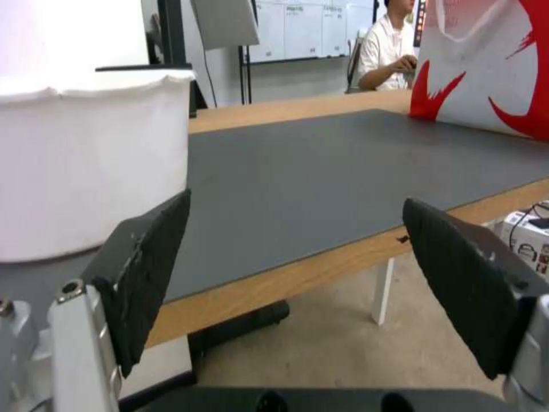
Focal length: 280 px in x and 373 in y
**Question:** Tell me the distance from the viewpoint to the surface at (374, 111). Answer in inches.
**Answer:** 27 in

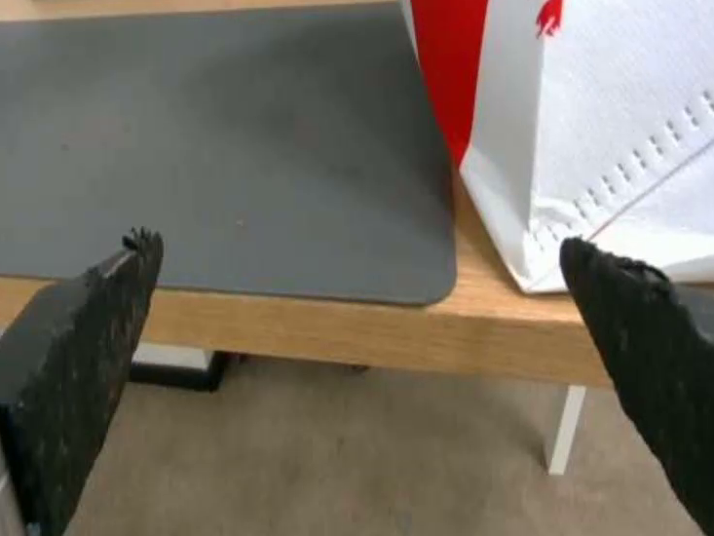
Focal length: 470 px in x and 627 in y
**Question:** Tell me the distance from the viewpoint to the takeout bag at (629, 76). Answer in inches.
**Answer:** 7 in

